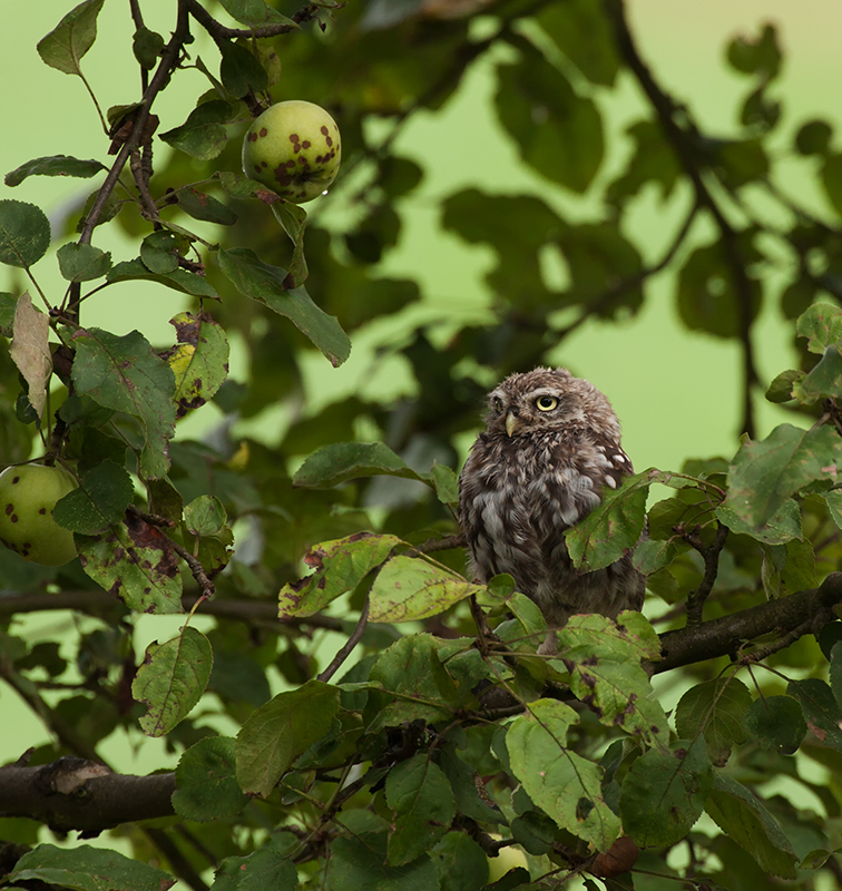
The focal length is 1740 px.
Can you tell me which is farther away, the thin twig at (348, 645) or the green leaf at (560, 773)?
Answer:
thin twig
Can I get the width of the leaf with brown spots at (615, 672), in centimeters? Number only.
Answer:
5.6
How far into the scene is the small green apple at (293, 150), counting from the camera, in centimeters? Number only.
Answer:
107.6
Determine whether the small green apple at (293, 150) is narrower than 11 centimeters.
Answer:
yep
